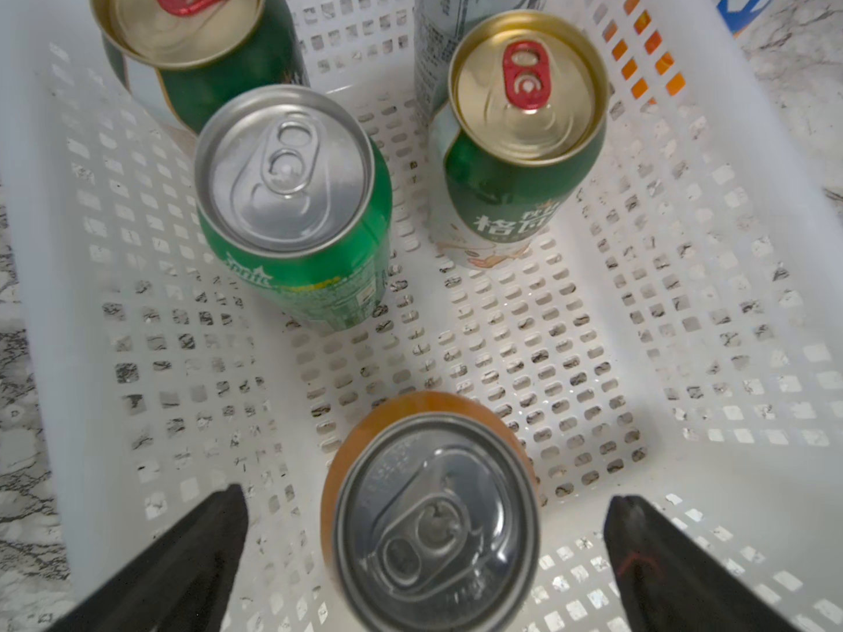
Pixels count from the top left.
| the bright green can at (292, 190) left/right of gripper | Left. |
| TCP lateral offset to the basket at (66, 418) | 10.4 centimeters left. |
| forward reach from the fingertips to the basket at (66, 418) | 2.3 centimeters. |
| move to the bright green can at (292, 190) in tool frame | 3.9 centimeters left, 6.1 centimeters up, 5.4 centimeters forward. |
